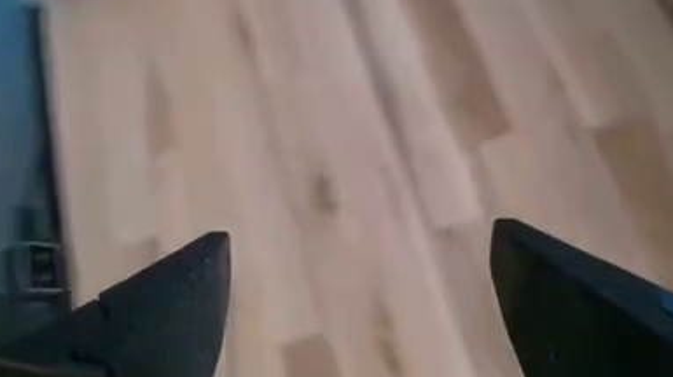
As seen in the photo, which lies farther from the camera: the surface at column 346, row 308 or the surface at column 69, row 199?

the surface at column 69, row 199

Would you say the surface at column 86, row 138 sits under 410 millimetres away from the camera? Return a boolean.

false

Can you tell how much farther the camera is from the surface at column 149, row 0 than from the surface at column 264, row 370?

119 millimetres

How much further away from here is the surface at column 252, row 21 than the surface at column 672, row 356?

449 millimetres

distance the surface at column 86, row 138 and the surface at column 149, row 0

154 millimetres

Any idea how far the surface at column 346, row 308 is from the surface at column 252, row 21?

270 millimetres

